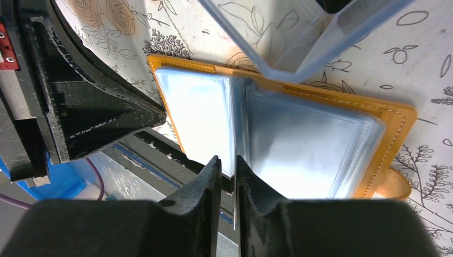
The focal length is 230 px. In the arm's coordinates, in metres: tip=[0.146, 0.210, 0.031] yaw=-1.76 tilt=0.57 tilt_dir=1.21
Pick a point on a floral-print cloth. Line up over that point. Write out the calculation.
Floral-print cloth: pixel (393, 67)
Where the gripper would land: (236, 148)
Gap right in the image ≈ 0.063 m
Gap up in the image ≈ 0.071 m
Image right, in the arm's axes = (cos(yaw), sin(yaw)) = (cos(-1.76), sin(-1.76)) = (-0.188, -0.982)
Image up, in the arm's axes = (-sin(yaw), cos(yaw)) = (0.982, -0.188)
Move = gap right × image right + gap up × image up = 0.063 × (-0.188, -0.982) + 0.071 × (0.982, -0.188) = (0.058, -0.075) m
New position = tip + move = (0.146, 0.210) + (0.058, -0.075) = (0.204, 0.135) m
Distance to move = √(0.058² + (-0.075)²) = 0.095 m
Lined up to begin with (within 0.02 m)? 0.095 ≥ 0.02, so no
